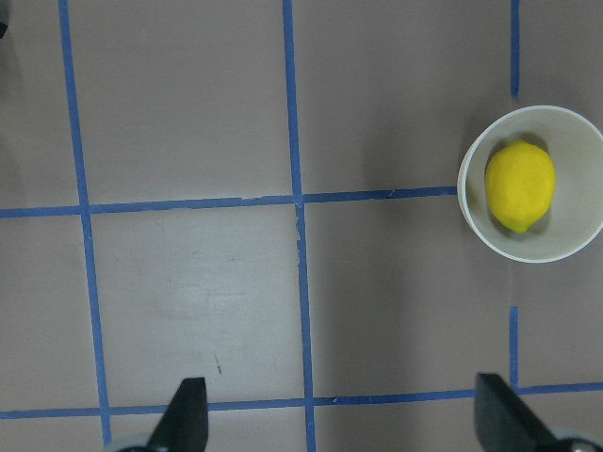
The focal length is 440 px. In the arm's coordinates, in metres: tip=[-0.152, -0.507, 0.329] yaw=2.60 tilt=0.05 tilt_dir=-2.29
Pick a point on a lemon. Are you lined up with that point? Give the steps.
Lemon: pixel (520, 171)
Going straight down, the gripper lands at: (314, 260)
Offset right in the picture: about 0.202 m
Offset up in the picture: about 0.090 m
Picture right, in the arm's axes = (cos(yaw), sin(yaw)) = (cos(2.60), sin(2.60)) = (-0.857, 0.516)
Picture up, in the arm's axes = (-sin(yaw), cos(yaw)) = (-0.516, -0.857)
Move = offset right * picture right + offset up * picture up = 0.202 * (-0.857, 0.516) + 0.090 * (-0.516, -0.857) = (-0.220, 0.027) m
Target = tip + move = (-0.152, -0.507) + (-0.220, 0.027) = (-0.372, -0.480) m
Length of the move = sqrt((-0.220)^2 + 0.027^2) = 0.222 m
Lined up (within 0.02 m)? 0.222 >= 0.02, so no
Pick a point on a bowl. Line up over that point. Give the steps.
Bowl: pixel (572, 141)
Going straight down, the gripper lands at: (314, 260)
Offset right in the picture: about 0.261 m
Offset up in the picture: about 0.121 m
Picture right, in the arm's axes = (cos(yaw), sin(yaw)) = (cos(2.60), sin(2.60)) = (-0.857, 0.516)
Picture up, in the arm's axes = (-sin(yaw), cos(yaw)) = (-0.516, -0.857)
Move = offset right * picture right + offset up * picture up = 0.261 * (-0.857, 0.516) + 0.121 * (-0.516, -0.857) = (-0.286, 0.031) m
Target = tip + move = (-0.152, -0.507) + (-0.286, 0.031) = (-0.438, -0.476) m
Length of the move = sqrt((-0.286)^2 + 0.031^2) = 0.288 m
Lined up before moving (within 0.02 m)? 0.288 >= 0.02, so no
